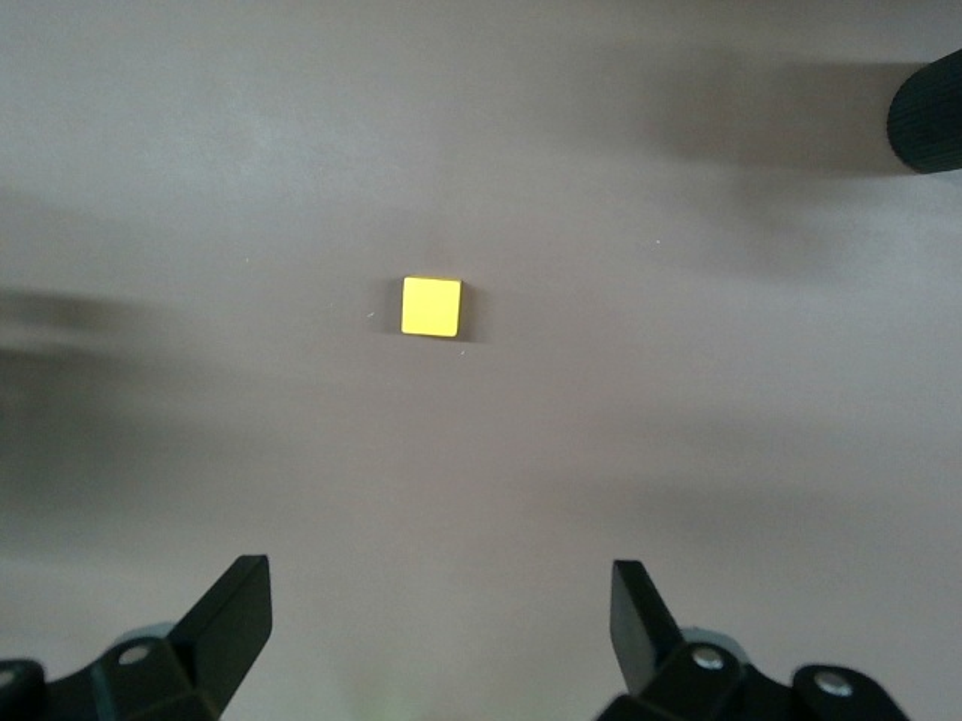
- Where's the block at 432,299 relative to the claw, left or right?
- left
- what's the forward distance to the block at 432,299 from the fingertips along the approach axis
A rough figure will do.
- 14 in
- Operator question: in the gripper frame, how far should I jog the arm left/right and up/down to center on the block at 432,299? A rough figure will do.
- left: 1 in, up: 3 in
